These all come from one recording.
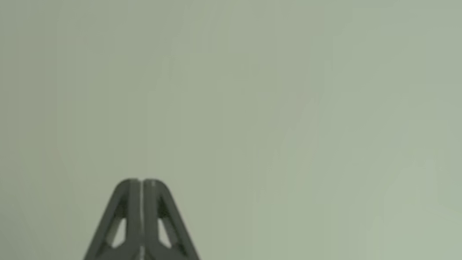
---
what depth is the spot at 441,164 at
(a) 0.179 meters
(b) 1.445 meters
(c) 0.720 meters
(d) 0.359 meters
c
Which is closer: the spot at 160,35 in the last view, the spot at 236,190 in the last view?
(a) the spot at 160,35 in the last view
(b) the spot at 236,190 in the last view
a
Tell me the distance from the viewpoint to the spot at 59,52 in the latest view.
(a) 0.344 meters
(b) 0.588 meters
b
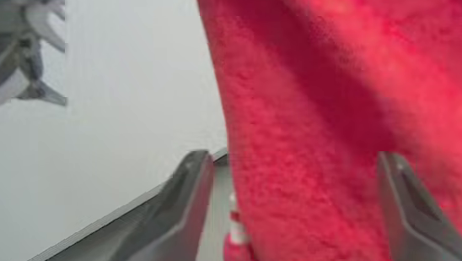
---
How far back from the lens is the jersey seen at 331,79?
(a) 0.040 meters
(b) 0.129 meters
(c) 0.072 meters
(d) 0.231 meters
b
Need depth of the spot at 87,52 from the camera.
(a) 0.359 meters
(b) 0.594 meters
b
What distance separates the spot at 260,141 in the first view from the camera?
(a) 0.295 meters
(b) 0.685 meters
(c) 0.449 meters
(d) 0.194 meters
b
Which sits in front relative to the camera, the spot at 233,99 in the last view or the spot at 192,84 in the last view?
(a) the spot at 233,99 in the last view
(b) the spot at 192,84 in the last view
a
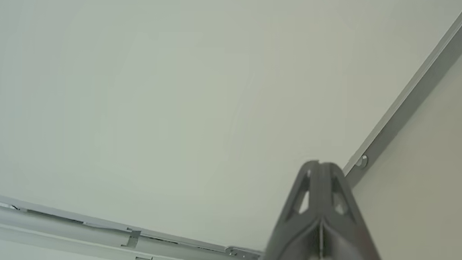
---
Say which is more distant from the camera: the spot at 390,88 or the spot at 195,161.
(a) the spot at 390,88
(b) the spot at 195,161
b
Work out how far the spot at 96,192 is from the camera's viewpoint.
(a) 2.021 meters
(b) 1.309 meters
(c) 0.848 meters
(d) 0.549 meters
c
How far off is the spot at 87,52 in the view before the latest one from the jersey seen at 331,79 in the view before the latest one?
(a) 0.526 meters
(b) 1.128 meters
a
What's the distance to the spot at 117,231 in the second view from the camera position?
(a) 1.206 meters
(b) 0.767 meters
b
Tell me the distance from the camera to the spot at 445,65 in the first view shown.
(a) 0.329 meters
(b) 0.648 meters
b
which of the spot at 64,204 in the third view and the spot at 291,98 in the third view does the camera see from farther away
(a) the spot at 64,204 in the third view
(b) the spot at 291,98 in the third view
a
